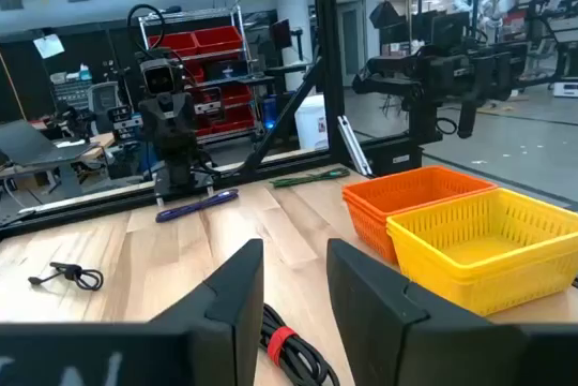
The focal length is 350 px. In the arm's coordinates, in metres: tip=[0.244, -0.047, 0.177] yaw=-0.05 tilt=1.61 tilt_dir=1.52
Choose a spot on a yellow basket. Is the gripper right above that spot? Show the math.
Yellow basket: at (502, 263)
Spot straight below the gripper: below the picture
Offset right in the picture ≈ 0.169 m
Offset up in the picture ≈ 0.157 m
Picture right, in the arm's axes = (cos(yaw), sin(yaw)) = (cos(-0.05), sin(-0.05)) = (0.999, -0.050)
Picture up, in the arm's axes = (-sin(yaw), cos(yaw)) = (0.050, 0.999)
Move = offset right × picture right + offset up × picture up = 0.169 × (0.999, -0.050) + 0.157 × (0.050, 0.999) = (0.177, 0.148) m
Goal = tip + move = (0.244, -0.047) + (0.177, 0.148) = (0.421, 0.101) m
Length of the move = √(0.177² + 0.148²) = 0.231 m
Lined up (within 0.02 m)? 0.231 ≥ 0.02, so no
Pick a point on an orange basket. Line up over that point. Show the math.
Orange basket: at (381, 197)
Spot straight below the gripper: below the picture
Offset right in the picture ≈ 0.137 m
Offset up in the picture ≈ 0.379 m
Picture right, in the arm's axes = (cos(yaw), sin(yaw)) = (cos(-0.05), sin(-0.05)) = (0.999, -0.050)
Picture up, in the arm's axes = (-sin(yaw), cos(yaw)) = (0.050, 0.999)
Move = offset right × picture right + offset up × picture up = 0.137 × (0.999, -0.050) + 0.379 × (0.050, 0.999) = (0.156, 0.372) m
Goal = tip + move = (0.244, -0.047) + (0.156, 0.372) = (0.400, 0.325) m
Length of the move = √(0.156² + 0.372²) = 0.403 m
Already lined up (within 0.02 m)? 0.403 ≥ 0.02, so no
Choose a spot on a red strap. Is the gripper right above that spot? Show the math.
Red strap: at (283, 332)
Spot straight below the gripper: below the picture
Offset right in the picture ≈ -0.019 m
Offset up in the picture ≈ 0.151 m
Picture right, in the arm's axes = (cos(yaw), sin(yaw)) = (cos(-0.05), sin(-0.05)) = (0.999, -0.050)
Picture up, in the arm's axes = (-sin(yaw), cos(yaw)) = (0.050, 0.999)
Move = offset right × picture right + offset up × picture up = -0.019 × (0.999, -0.050) + 0.151 × (0.050, 0.999) = (-0.011, 0.152) m
Goal = tip + move = (0.244, -0.047) + (-0.011, 0.152) = (0.233, 0.105) m
Length of the move = √((-0.011)² + 0.152²) = 0.152 m
Lined up (within 0.02 m)? 0.152 ≥ 0.02, so no
